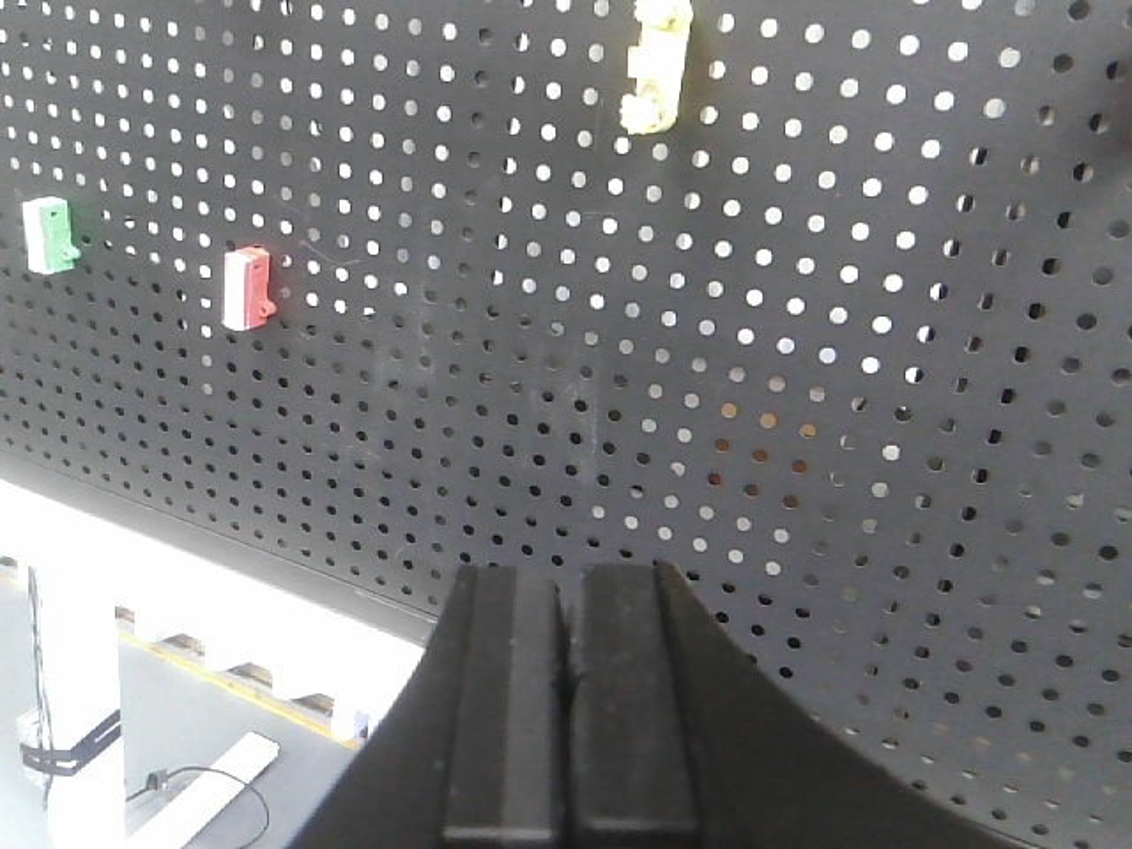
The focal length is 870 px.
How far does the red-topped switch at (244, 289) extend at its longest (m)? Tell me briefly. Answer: Roughly 0.040m at its longest.
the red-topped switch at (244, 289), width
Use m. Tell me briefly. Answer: 0.020m, roughly.
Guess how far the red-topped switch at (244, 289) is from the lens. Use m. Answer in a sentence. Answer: It's about 0.410m away.
